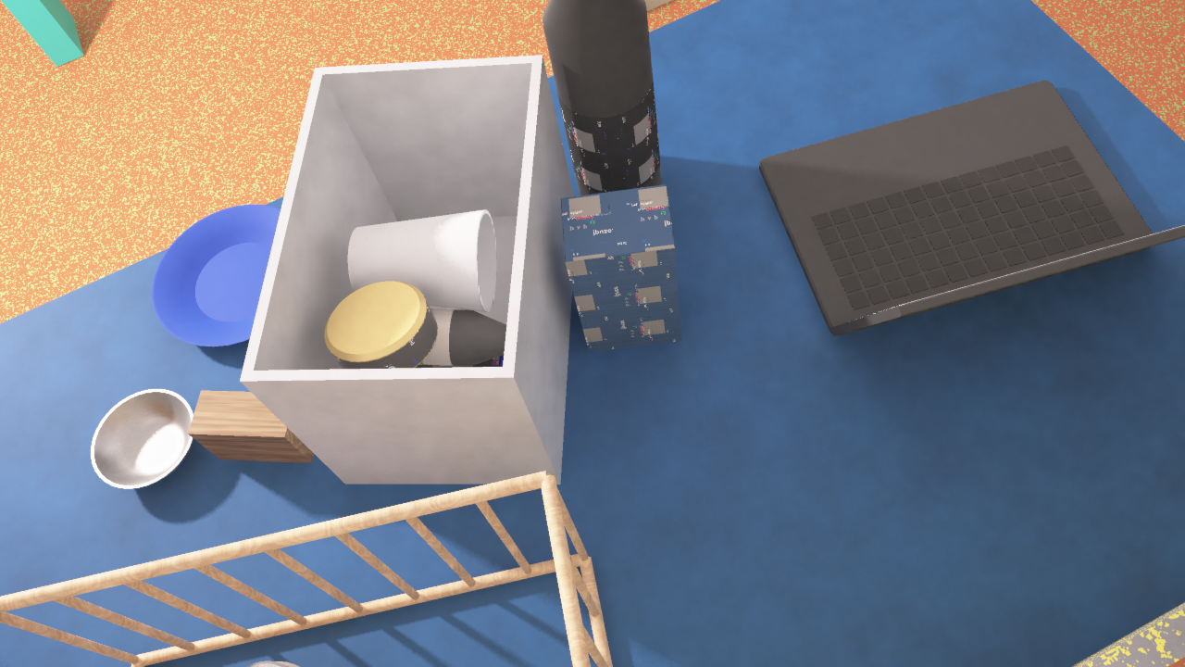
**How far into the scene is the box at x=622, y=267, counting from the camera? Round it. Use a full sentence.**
The distance between the camera and the box at x=622, y=267 comes out to 78 cm.

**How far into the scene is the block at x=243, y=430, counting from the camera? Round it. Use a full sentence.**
The distance between the camera and the block at x=243, y=430 comes out to 84 cm.

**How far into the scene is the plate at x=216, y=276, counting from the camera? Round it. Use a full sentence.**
The distance between the camera and the plate at x=216, y=276 comes out to 100 cm.

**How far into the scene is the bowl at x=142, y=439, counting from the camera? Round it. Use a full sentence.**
The distance between the camera and the bowl at x=142, y=439 comes out to 92 cm.

